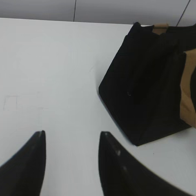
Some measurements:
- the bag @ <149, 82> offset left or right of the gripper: 4.6 inches to the right
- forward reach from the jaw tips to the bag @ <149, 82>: 7.3 inches
